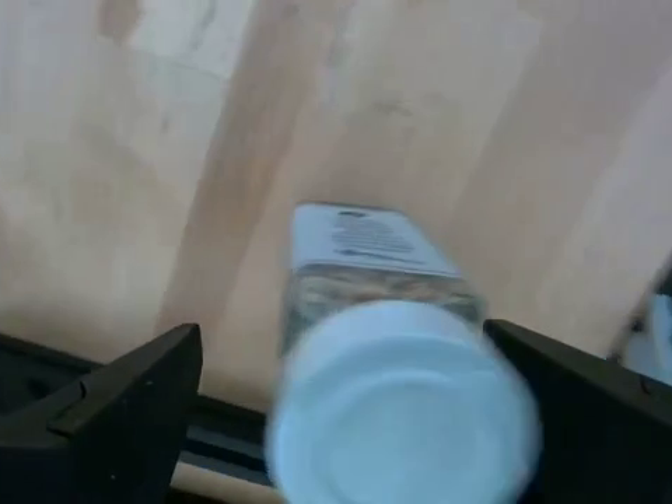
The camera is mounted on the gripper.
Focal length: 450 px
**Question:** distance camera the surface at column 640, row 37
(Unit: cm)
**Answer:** Approximately 15.9 cm.

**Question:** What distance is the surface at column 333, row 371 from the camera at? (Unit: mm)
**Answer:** Estimated at 66 mm.

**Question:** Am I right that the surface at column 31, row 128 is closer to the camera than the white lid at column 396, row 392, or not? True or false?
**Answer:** False.

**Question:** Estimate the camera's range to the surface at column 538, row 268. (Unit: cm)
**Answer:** Looks like 18.2 cm.

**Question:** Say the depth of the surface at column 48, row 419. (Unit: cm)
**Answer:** About 5.9 cm from the camera.

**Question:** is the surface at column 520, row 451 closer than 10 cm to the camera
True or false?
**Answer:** True.

